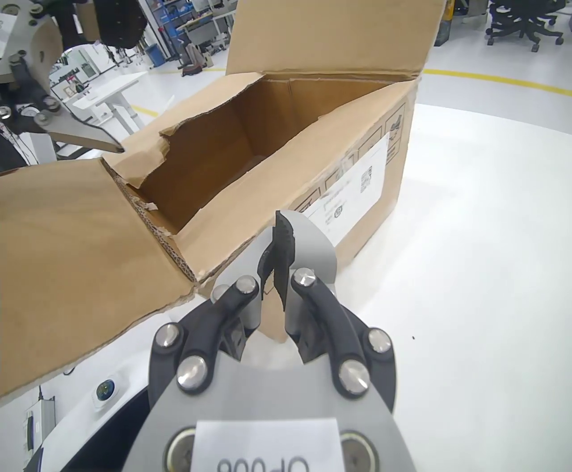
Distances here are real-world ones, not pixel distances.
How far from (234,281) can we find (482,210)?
32.1 centimetres

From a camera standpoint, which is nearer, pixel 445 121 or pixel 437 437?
pixel 437 437

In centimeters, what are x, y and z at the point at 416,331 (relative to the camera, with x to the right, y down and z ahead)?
(13.1, 10.5, 20.3)

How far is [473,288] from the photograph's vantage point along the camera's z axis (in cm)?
21.0

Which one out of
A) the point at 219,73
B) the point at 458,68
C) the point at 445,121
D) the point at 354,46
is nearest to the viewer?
the point at 354,46

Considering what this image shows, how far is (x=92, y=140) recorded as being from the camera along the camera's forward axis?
161mm

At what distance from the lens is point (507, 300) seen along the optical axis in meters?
0.195

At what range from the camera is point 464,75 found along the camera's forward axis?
4.951 ft

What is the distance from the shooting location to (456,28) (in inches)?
80.96

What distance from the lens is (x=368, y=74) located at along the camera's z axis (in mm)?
202

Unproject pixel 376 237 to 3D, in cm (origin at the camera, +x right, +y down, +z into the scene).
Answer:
(12.2, 1.6, 27.7)

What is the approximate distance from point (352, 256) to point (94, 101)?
2.235 m

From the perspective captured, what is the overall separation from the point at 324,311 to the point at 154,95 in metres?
4.496

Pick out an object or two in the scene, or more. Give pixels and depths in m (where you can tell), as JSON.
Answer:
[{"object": "table", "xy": [469, 268], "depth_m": 0.222}, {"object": "label", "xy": [353, 197]}]

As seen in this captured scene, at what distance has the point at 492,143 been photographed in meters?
0.313

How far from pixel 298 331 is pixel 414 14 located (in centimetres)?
25.5

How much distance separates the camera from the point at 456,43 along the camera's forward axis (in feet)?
6.093

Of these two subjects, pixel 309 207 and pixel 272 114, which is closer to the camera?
pixel 309 207
